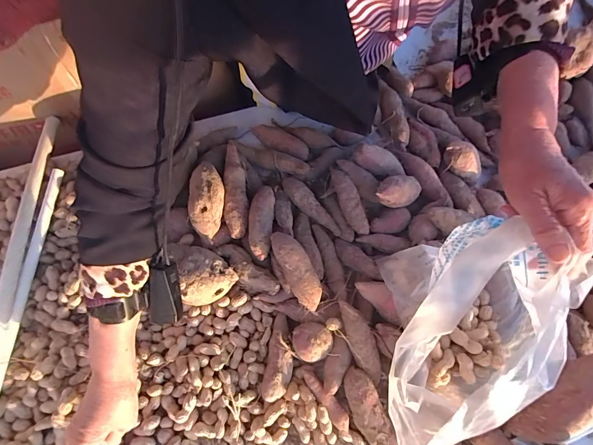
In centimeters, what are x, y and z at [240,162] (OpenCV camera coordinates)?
(-9.0, -9.8, 54.7)

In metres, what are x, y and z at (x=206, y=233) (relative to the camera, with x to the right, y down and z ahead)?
(-0.135, 0.017, 0.507)

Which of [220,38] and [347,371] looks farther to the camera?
[347,371]

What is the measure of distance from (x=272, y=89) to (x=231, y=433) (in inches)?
17.70

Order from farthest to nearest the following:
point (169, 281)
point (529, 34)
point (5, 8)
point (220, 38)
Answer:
point (5, 8) → point (169, 281) → point (529, 34) → point (220, 38)

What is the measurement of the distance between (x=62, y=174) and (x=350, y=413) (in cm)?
58.6

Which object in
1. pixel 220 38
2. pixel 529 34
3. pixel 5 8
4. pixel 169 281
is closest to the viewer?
pixel 220 38

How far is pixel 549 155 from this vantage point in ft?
0.954

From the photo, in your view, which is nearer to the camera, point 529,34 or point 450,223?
point 529,34

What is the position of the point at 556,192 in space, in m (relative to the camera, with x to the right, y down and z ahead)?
(0.224, -0.025, 0.282)

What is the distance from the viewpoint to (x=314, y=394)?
472mm

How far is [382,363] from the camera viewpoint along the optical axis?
502 millimetres

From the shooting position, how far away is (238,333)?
515 mm

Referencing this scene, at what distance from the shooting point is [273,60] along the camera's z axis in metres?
0.275

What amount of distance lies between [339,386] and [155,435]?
266 mm

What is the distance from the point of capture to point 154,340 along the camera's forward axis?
50.3 centimetres

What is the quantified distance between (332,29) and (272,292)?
14.16 inches

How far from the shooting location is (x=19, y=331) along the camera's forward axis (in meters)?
0.490

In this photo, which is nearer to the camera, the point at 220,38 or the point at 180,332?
the point at 220,38

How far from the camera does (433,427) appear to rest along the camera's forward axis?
0.341 m

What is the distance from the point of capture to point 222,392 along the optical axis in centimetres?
48.3

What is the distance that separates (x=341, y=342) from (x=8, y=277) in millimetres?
484

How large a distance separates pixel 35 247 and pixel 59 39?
30.6cm
